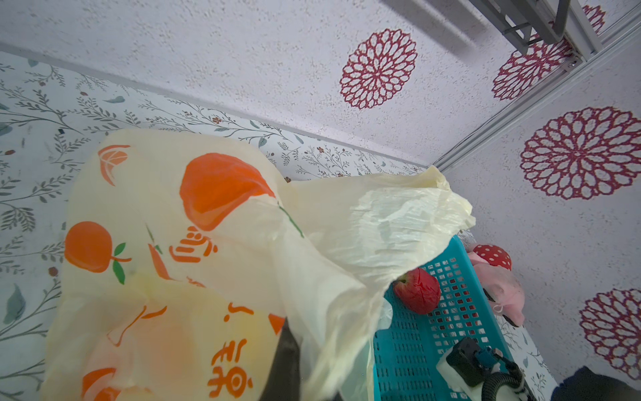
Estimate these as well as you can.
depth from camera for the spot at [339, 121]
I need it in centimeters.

59.4 centimeters.

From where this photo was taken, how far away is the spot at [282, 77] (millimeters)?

469 millimeters.

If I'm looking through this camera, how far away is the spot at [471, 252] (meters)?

0.550 meters.

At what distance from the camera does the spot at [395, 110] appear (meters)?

0.597 meters.

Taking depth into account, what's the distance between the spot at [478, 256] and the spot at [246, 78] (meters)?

0.650 meters.

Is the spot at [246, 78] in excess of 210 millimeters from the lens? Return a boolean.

True

